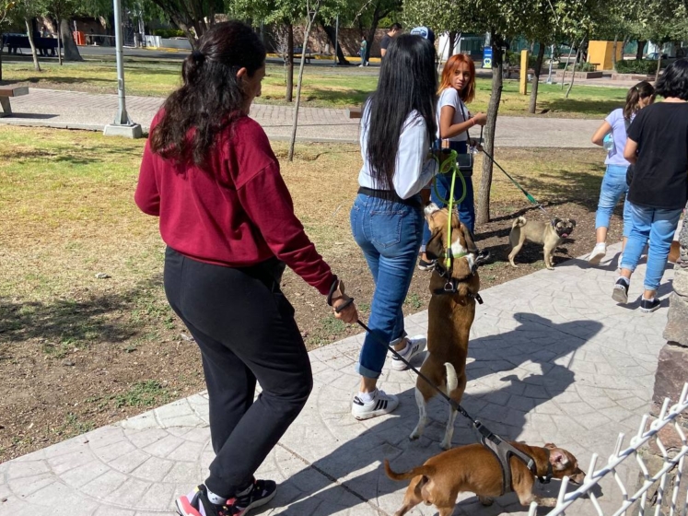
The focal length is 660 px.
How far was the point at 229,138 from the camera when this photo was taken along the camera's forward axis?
2.32 metres

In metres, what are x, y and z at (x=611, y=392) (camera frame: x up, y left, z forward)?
(-0.87, -1.73, 4.20)

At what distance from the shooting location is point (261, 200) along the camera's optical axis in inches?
91.4

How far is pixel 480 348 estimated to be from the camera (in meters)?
4.76

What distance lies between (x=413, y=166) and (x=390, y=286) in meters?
0.70

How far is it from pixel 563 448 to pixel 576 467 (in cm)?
43

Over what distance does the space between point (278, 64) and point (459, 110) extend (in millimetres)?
31678

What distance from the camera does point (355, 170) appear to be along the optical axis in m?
10.8

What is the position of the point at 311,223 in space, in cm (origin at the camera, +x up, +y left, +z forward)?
(41, 38, 774)

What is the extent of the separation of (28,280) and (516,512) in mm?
4468

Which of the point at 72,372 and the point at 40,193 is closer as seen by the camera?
the point at 72,372

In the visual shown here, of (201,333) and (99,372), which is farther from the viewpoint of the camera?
(99,372)

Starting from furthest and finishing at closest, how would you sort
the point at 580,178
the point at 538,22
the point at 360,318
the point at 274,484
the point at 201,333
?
the point at 580,178 → the point at 538,22 → the point at 360,318 → the point at 274,484 → the point at 201,333

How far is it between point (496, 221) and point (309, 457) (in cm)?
548

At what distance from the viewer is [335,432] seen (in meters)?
3.69

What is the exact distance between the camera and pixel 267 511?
306 centimetres

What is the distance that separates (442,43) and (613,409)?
42.4m

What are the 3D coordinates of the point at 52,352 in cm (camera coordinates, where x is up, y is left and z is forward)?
(-64, 198, 451)

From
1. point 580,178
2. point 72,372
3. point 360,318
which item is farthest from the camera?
point 580,178

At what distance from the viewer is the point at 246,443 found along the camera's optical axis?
105 inches

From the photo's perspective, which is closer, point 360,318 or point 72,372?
point 72,372

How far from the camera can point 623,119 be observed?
20.2ft

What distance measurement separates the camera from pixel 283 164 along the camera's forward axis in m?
10.8
